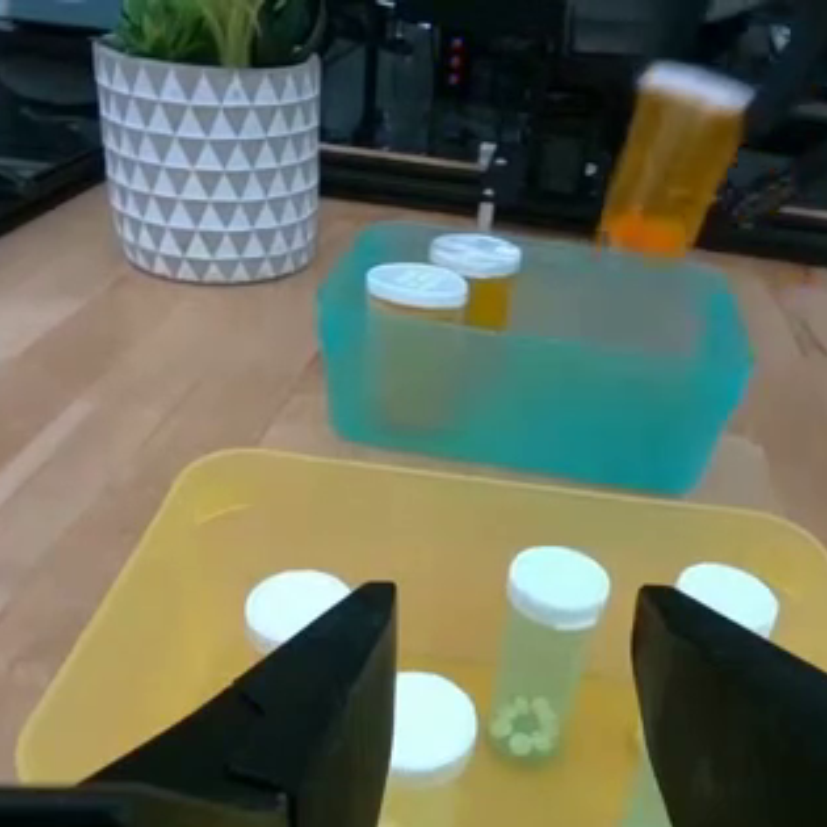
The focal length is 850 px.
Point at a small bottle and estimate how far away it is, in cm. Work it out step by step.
Location: (557, 581)
Edge pixels: (501, 644), (580, 664)
Size in the image = √((580 - 501)² + (664 - 644)²) = 81 px
Physical size ≈ 2.2 cm
Distance = focal length · physical size / size in the image = 850 · 2.2 / 81 = 23.1 cm
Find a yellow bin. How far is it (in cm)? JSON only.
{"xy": [266, 513], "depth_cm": 26.3}
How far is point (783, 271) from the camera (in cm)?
66.7
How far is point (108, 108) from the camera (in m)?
0.489
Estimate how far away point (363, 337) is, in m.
0.362
